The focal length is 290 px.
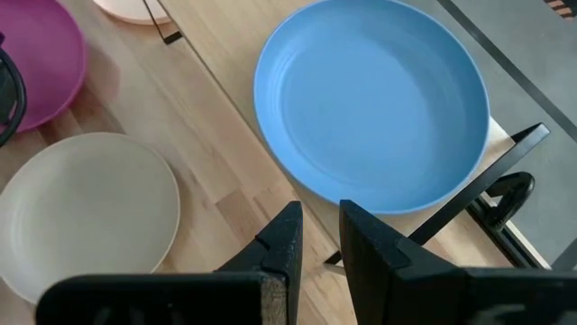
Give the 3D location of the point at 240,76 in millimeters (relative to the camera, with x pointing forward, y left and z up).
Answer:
(267, 49, 79)

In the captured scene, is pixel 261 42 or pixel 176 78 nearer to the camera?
pixel 261 42

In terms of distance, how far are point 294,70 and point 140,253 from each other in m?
0.284

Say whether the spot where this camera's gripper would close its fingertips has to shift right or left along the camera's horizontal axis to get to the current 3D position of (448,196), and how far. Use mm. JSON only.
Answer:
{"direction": "right", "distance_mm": 99}

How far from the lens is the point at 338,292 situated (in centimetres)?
36.2

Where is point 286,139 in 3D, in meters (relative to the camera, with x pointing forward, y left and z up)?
(0.228, 0.006, 0.018)

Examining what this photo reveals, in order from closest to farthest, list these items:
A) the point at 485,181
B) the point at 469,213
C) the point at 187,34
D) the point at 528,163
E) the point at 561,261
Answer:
the point at 485,181, the point at 187,34, the point at 469,213, the point at 561,261, the point at 528,163

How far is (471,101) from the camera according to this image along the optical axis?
245 millimetres

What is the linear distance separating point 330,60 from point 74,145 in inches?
13.35

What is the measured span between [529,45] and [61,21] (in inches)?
79.87

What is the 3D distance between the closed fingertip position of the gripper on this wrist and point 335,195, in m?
0.108

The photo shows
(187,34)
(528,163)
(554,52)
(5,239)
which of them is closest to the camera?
(187,34)

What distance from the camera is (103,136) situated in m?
0.378

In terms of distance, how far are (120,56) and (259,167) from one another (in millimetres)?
263

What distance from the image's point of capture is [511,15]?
1614mm

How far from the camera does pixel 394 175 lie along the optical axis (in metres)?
0.232

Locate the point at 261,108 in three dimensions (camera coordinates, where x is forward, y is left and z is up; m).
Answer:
(0.229, 0.025, 0.042)

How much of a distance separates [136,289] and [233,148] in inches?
14.69

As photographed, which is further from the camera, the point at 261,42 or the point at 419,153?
the point at 261,42

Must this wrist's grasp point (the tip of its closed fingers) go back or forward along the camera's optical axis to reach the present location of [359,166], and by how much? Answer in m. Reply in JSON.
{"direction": "forward", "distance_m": 0.125}

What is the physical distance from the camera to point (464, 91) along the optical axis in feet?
0.817

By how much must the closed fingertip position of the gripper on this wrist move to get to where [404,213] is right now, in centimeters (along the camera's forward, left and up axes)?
(9.9, -6.8, -1.8)

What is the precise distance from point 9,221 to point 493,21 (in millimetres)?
2080

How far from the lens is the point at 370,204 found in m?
0.217

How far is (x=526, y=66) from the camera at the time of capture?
5.019 feet

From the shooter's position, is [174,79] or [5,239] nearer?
[5,239]

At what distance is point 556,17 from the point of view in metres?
1.641
